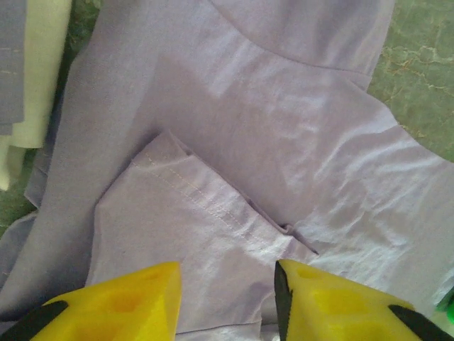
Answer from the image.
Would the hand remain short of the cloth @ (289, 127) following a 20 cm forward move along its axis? no
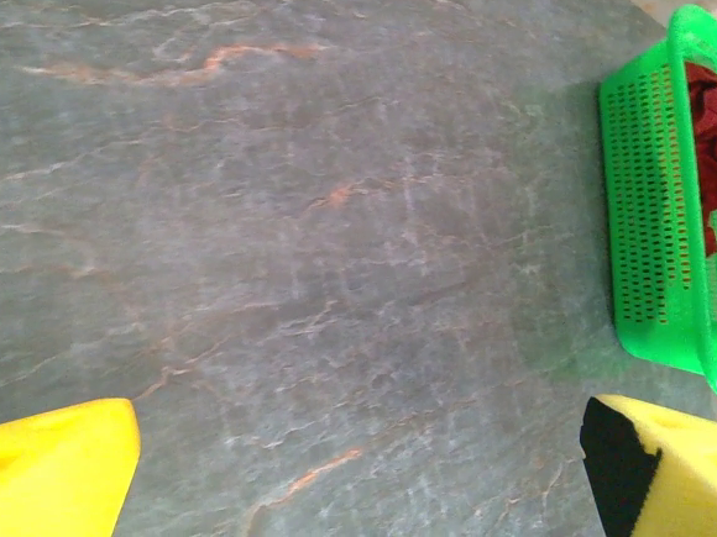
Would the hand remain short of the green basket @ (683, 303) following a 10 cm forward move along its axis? yes
